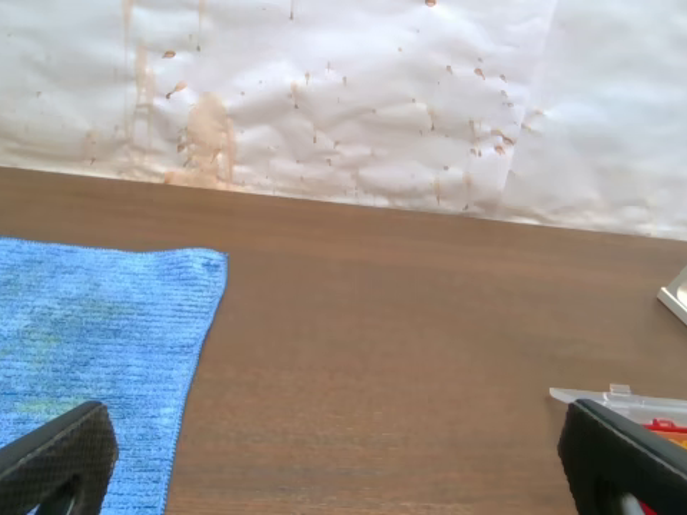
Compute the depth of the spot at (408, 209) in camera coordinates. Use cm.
63.4cm.
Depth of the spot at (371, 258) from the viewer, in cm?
50.5cm.
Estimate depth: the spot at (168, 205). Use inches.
21.5in.
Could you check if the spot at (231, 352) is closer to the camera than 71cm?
Yes.
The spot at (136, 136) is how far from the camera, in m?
0.572m.
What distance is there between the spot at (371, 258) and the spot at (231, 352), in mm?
206mm.
